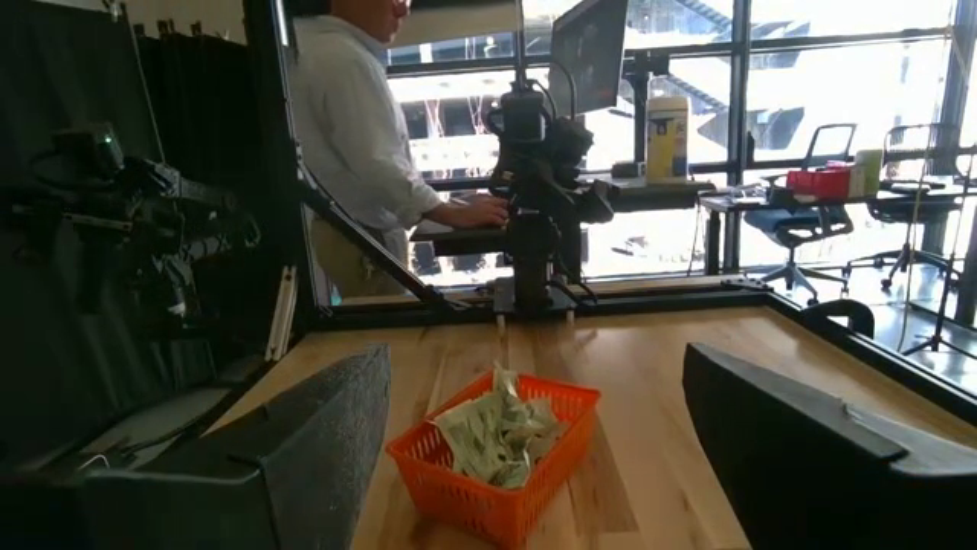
gripper lateral delta to the shallow orange plastic basket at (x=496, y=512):
1 cm to the left
fingertips to the shallow orange plastic basket along approach axis:
15 cm
EE vertical move in image to aim at the shallow orange plastic basket:
Down
